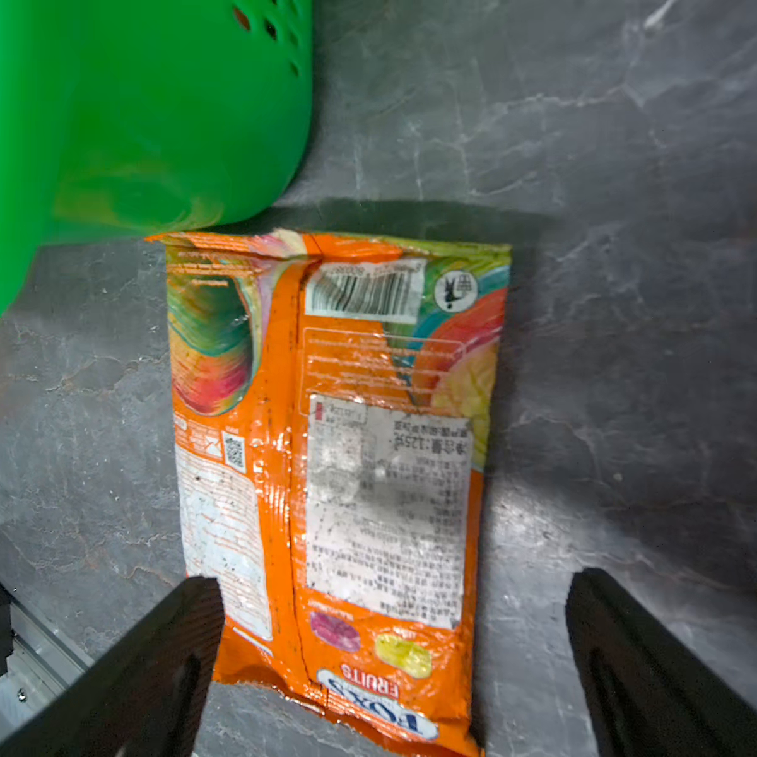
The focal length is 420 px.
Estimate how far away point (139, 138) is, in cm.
8.9
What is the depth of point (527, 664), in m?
0.127
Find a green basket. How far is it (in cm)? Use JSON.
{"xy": [127, 117], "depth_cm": 8.4}
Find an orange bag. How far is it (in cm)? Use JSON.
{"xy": [337, 337], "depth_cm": 12.1}
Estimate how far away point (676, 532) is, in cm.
10.5
